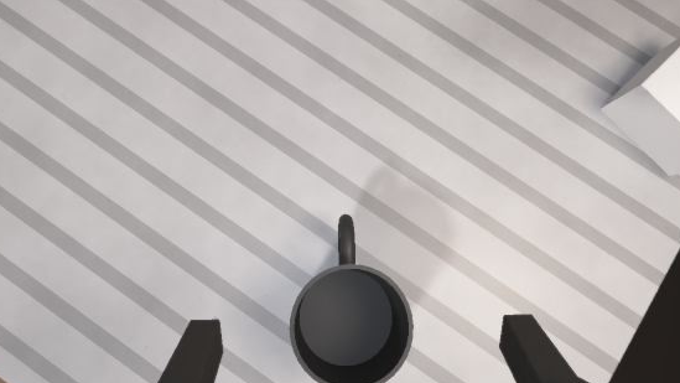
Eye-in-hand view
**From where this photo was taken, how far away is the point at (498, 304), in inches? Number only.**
16

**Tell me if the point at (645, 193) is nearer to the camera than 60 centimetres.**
yes

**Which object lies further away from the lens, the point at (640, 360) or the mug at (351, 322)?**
point at (640, 360)

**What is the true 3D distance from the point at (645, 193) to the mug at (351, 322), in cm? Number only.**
27

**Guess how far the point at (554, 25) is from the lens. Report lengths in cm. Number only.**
44

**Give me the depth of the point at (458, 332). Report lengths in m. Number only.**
0.40

